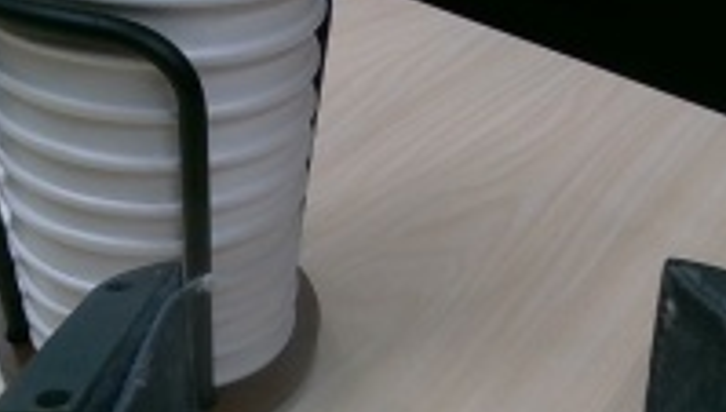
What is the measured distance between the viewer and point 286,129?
20.3cm

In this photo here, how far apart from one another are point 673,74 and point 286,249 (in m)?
0.461

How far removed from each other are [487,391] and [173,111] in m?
0.148

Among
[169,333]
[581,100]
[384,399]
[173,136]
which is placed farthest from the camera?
[581,100]

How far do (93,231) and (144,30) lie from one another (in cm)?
5.8

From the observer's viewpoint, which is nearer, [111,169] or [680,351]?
[680,351]

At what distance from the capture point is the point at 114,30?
0.162m

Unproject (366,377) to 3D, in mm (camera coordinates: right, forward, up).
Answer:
(1, 264, -58)

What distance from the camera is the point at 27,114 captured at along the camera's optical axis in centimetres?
18.5

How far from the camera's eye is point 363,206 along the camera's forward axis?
0.350m

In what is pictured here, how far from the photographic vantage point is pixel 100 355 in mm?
76

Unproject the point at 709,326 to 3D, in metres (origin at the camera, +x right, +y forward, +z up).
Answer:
(0.038, 0.088, -0.013)

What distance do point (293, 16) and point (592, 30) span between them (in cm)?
48.2

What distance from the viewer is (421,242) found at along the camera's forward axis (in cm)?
33.2

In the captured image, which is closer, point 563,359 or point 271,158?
point 271,158

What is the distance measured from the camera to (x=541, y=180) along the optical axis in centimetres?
38.8

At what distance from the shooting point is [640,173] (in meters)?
0.404

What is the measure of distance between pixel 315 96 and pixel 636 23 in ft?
1.468

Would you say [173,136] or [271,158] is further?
[271,158]

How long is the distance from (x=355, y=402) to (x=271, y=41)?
12.5cm

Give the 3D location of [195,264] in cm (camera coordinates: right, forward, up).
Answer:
(-4.2, 19.7, -1.5)

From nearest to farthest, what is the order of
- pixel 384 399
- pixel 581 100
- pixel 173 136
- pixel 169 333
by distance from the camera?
pixel 169 333, pixel 173 136, pixel 384 399, pixel 581 100

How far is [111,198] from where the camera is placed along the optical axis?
0.189m
